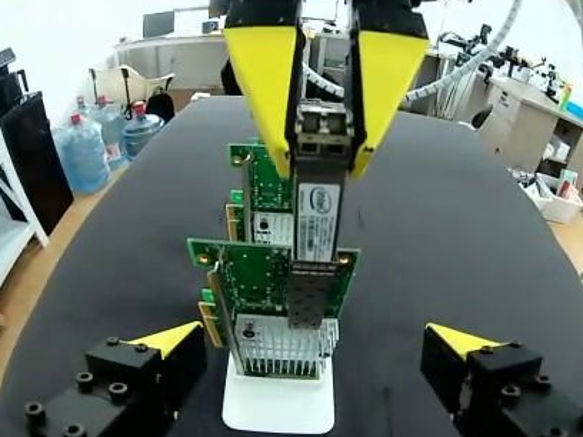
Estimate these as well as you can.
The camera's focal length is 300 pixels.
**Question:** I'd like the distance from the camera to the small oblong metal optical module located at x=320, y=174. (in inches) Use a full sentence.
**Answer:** The image puts the small oblong metal optical module located at x=320, y=174 at a depth of 3.0 inches.

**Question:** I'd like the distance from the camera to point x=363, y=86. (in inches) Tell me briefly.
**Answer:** The image puts point x=363, y=86 at a depth of 2.9 inches.

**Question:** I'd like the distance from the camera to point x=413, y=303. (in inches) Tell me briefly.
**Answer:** The image puts point x=413, y=303 at a depth of 10.3 inches.

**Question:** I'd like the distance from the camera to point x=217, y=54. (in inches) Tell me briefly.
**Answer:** The image puts point x=217, y=54 at a depth of 106.1 inches.

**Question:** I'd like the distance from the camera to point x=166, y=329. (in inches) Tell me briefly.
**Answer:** The image puts point x=166, y=329 at a depth of 9.1 inches.

